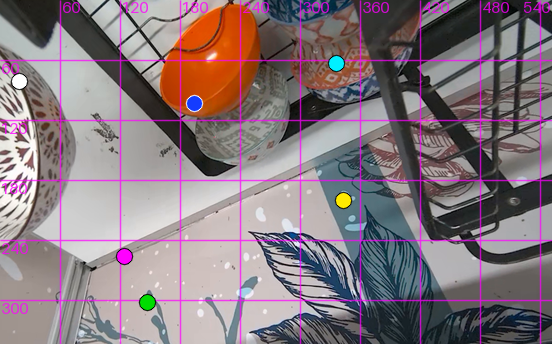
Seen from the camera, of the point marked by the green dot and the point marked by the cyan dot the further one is the point marked by the green dot.
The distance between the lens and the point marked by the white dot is 0.141 m.
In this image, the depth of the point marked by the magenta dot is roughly 0.642 m.
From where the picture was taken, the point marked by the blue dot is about 0.300 m away.
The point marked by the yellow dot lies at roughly 0.523 m from the camera.
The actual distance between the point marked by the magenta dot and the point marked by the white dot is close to 0.589 m.
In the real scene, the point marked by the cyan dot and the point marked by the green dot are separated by 0.502 m, point to point.
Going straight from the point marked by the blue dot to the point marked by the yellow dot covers 0.306 m.
